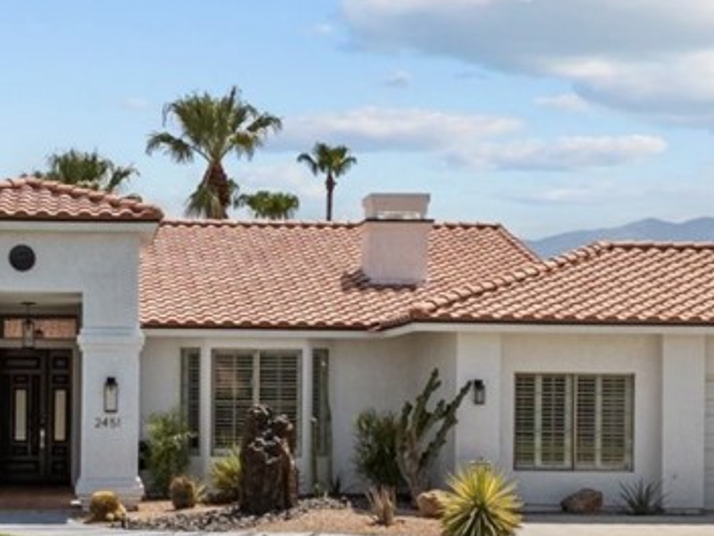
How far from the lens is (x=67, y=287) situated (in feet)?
68.7

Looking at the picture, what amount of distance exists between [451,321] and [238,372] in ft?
12.3

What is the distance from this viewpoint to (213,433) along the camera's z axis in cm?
2338

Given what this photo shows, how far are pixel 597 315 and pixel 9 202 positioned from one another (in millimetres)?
9017

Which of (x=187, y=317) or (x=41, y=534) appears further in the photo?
(x=187, y=317)

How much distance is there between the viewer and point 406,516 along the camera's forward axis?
20657mm

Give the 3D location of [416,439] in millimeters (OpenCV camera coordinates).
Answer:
(878, 2579, 21997)

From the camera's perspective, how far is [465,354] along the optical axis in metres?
22.5

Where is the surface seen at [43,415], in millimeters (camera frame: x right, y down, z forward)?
(-5468, 2562, 24824)

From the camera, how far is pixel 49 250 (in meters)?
20.9

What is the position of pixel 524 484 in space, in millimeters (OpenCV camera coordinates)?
(2524, 3322, 22652)

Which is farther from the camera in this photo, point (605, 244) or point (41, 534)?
point (605, 244)

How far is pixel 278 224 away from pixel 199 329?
7.34 meters

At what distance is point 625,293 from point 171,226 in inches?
380

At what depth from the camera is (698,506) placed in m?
23.0

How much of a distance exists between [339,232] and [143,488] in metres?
9.28

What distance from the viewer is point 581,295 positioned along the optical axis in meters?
23.5

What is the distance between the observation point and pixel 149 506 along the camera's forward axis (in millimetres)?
21126

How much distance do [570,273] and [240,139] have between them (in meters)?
23.4

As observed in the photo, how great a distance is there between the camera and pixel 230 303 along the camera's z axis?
79.9 feet
